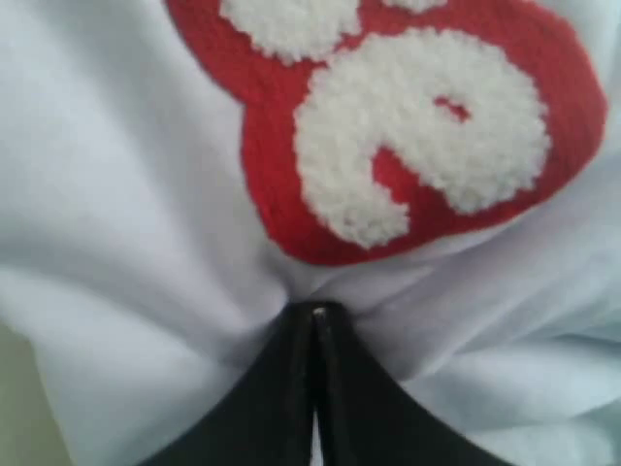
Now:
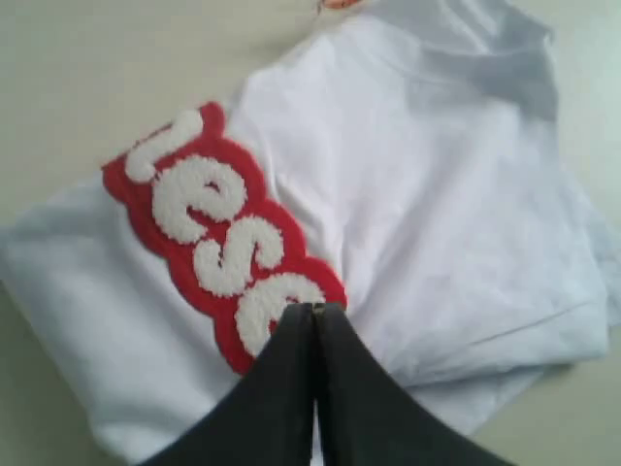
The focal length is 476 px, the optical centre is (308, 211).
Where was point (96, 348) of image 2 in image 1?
[134, 203]
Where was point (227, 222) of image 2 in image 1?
out of view
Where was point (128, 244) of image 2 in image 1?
out of view
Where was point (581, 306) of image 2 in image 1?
out of view
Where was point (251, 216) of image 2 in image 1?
out of view
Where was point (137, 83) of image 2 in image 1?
out of view
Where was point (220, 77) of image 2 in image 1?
out of view
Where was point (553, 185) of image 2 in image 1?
out of view
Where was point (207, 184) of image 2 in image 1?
out of view
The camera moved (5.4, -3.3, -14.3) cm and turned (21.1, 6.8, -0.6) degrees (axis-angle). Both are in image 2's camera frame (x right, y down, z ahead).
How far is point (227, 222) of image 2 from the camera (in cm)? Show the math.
Same point in image 1: out of view, so can't triangulate
Depth by eye: about 24.5 cm
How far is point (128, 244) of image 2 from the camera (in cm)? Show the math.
Same point in image 1: out of view, so can't triangulate
Depth by eye: about 23.6 cm
